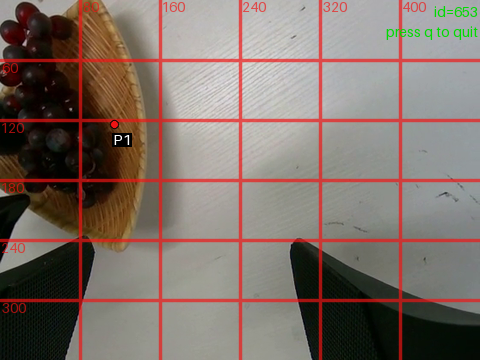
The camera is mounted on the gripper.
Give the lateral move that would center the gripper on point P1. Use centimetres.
For point P1: 8.3 centimeters left.
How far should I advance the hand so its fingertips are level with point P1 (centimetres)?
18.9 centimeters.
